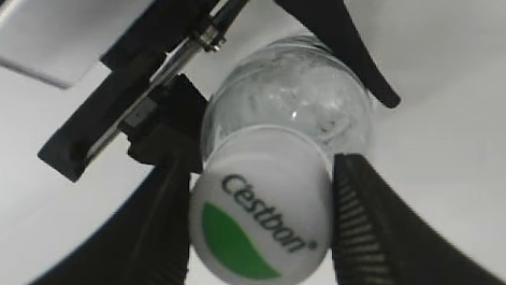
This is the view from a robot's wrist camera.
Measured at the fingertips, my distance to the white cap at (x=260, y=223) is 7 millimetres.
